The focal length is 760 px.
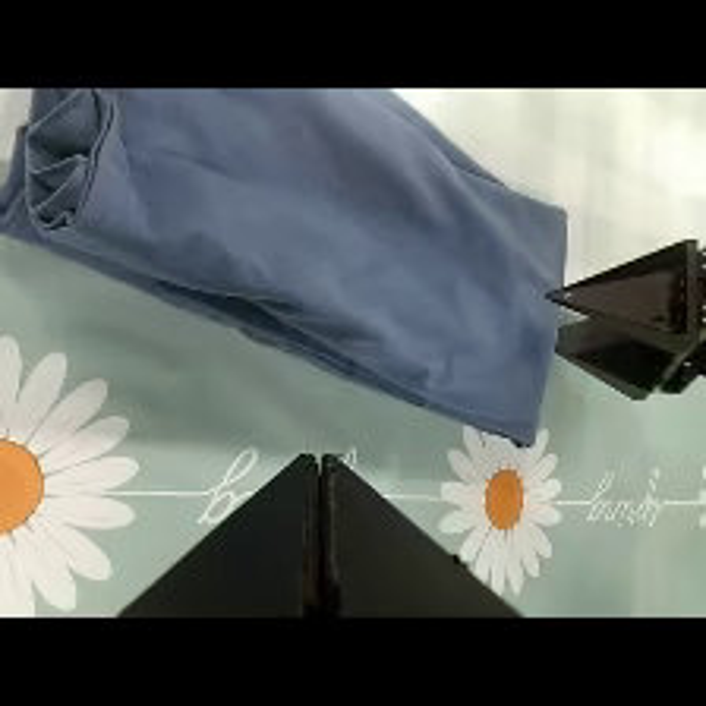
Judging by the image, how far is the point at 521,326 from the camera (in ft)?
1.65

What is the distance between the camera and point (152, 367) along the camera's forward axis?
0.34 meters

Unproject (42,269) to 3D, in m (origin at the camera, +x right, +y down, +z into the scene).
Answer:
(-0.119, -0.040, 0.314)

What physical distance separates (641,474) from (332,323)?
313 mm

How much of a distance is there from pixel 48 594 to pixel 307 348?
169mm

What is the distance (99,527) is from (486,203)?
31.3cm

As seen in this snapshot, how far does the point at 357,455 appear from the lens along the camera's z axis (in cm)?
41.2

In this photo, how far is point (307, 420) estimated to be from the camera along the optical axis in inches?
15.47

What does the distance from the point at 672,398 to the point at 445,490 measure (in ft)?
0.88

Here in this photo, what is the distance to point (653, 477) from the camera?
592 mm

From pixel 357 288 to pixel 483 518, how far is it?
16.7 cm

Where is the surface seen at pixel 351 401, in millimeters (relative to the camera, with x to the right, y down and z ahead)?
(12, 20, 412)

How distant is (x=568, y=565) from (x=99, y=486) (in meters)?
0.34

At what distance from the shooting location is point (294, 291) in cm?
39.3

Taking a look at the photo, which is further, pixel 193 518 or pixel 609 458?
pixel 609 458

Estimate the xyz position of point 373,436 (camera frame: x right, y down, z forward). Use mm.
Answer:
(25, 40, 420)

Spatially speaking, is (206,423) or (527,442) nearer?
(206,423)

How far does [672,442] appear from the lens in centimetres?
61.1

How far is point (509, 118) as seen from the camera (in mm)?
506

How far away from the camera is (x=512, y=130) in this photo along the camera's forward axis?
507 mm

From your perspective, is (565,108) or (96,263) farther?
(565,108)
